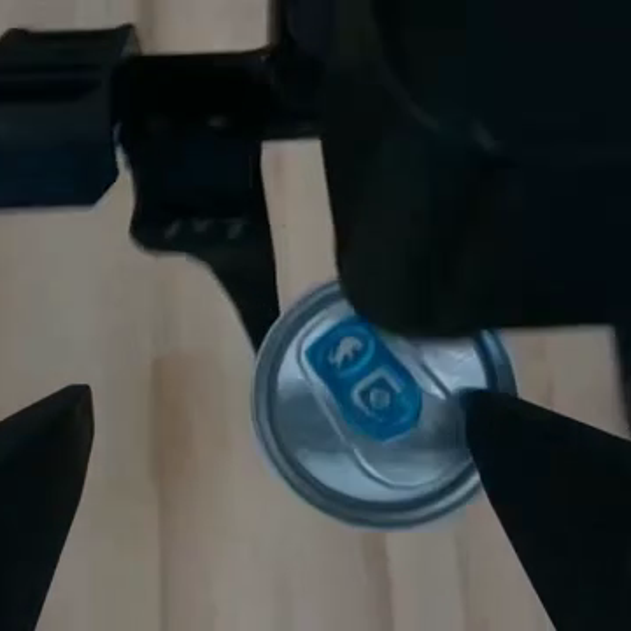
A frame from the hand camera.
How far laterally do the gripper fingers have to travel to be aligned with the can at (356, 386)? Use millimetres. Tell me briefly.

Around 12 mm right.

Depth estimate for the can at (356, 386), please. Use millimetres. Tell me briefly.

Around 114 mm.

